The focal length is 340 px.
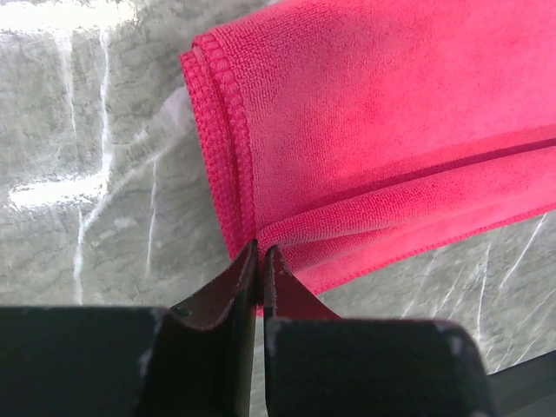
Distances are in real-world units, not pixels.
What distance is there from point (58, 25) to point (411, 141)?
0.15 m

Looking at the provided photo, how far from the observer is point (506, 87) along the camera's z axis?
0.545ft

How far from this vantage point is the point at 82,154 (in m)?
0.14

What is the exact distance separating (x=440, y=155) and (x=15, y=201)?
0.19 metres

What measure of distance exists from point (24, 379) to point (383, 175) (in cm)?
15.8

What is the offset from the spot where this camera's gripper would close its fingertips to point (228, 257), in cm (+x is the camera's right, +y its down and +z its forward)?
(-1.9, 0.7, 2.6)

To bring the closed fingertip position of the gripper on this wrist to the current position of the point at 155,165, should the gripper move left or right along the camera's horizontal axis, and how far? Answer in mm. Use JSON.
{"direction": "left", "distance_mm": 46}

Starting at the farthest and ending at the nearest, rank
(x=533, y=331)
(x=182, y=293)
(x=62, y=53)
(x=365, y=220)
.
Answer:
(x=533, y=331) → (x=182, y=293) → (x=365, y=220) → (x=62, y=53)

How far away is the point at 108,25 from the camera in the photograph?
0.400 feet

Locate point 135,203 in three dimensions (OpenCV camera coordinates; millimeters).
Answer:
(-63, -3, 151)

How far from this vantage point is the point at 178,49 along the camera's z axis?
0.432 feet

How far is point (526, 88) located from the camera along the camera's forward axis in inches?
6.67

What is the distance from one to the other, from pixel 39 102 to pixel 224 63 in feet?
0.24

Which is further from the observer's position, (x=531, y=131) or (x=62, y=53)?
(x=531, y=131)

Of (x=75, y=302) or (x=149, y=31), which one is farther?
(x=75, y=302)

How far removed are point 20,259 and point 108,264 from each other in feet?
0.11

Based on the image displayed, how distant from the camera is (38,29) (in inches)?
4.59

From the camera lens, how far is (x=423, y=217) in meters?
0.17

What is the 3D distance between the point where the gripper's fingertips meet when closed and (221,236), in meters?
0.03

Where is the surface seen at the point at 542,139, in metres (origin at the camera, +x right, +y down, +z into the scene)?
(0.147, -0.040, 0.186)

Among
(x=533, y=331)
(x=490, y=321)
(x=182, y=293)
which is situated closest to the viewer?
(x=182, y=293)

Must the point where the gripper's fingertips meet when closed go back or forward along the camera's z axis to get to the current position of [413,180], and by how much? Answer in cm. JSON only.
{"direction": "forward", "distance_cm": 2.1}

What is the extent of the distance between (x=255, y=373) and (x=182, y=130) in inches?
4.46

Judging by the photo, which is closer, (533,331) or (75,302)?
(75,302)

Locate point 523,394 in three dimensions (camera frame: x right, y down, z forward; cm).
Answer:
(24.8, 18.5, 33.9)

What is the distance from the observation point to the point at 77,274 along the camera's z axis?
156 mm

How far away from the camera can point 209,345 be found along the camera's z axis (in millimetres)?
47
